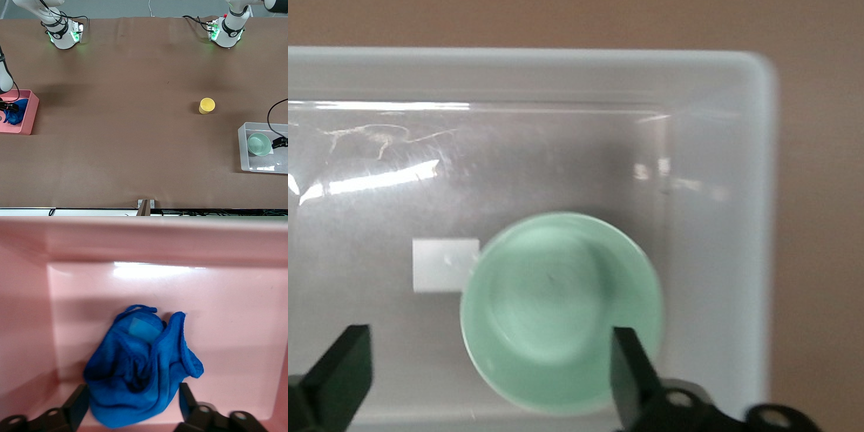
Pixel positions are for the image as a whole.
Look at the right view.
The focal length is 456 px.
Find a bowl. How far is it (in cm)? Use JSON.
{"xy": [560, 305], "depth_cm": 31.6}
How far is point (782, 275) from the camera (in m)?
0.324
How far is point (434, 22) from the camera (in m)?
0.303
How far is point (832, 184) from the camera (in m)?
0.323
